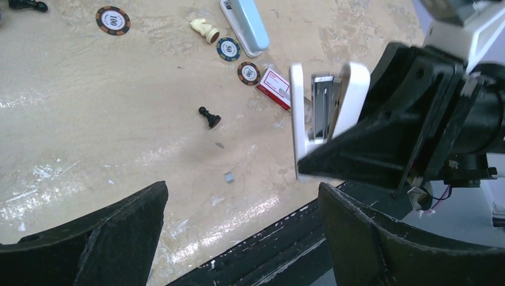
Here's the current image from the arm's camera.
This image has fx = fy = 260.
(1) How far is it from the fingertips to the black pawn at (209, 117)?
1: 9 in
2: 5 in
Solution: 1
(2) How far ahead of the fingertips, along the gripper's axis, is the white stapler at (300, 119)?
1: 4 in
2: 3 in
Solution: 2
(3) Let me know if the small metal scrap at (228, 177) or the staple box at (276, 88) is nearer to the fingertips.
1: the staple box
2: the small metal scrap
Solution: 2
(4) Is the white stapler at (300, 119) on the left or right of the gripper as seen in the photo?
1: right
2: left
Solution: 1
